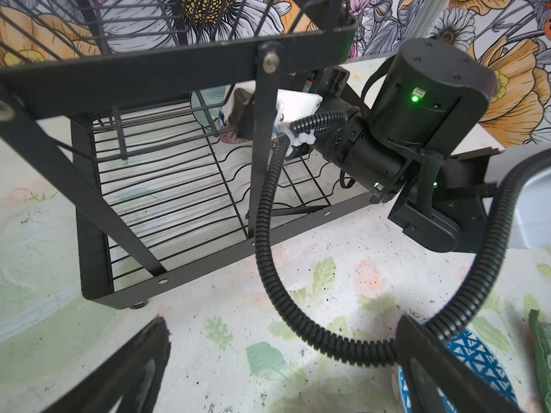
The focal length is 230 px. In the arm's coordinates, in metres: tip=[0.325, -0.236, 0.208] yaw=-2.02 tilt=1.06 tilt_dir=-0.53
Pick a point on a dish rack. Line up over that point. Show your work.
Dish rack: pixel (162, 187)
Spot straight below the gripper: (257, 352)
Offset right in the picture: about -0.146 m
Offset up in the picture: about 0.187 m
Picture right, in the arm's axes = (cos(yaw), sin(yaw)) = (cos(-2.02), sin(-2.02)) = (-0.434, -0.901)
Picture up, in the arm's axes = (-sin(yaw), cos(yaw)) = (0.901, -0.434)
Move = offset right * picture right + offset up * picture up = -0.146 * (-0.434, -0.901) + 0.187 * (0.901, -0.434) = (0.232, 0.050) m
Goal = tip + move = (0.325, -0.236) + (0.232, 0.050) = (0.557, -0.186) m
Distance to move = sqrt(0.232^2 + 0.050^2) = 0.237 m
Lined up to begin with (within 0.02 m)? 0.237 >= 0.02, so no
